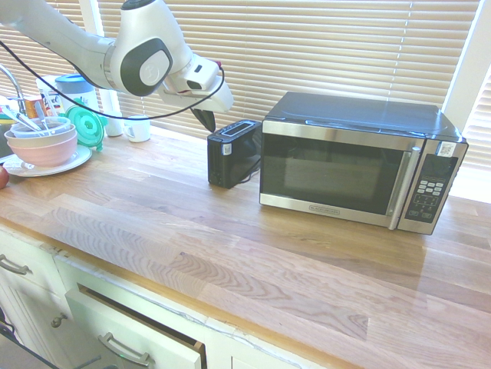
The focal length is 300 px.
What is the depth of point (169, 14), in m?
0.55
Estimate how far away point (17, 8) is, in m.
0.37
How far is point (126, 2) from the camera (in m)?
0.52
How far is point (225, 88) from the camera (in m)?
0.65
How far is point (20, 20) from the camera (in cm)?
39.6
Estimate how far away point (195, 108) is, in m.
0.74
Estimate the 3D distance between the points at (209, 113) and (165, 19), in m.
0.25
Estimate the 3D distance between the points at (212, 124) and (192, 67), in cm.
18.1
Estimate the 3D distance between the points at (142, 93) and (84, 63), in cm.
12.2
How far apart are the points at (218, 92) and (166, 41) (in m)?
0.14
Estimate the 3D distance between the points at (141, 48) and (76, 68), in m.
0.15
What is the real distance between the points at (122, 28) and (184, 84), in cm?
15.1
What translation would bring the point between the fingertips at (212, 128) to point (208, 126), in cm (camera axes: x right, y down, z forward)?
-1.0, -0.2, -1.9
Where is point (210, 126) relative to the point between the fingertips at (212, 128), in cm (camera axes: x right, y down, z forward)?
-0.3, -0.1, -2.6
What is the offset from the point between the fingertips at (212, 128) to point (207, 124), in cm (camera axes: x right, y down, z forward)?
-1.1, -0.6, -2.4
